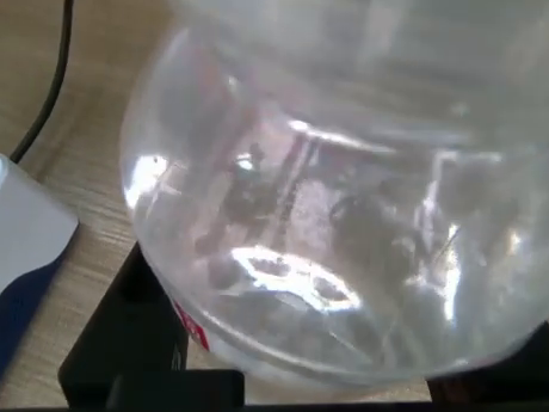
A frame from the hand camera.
what's the real distance the point at column 75, row 142 to the point at column 18, row 288
[inches] Number only.
Answer:
4
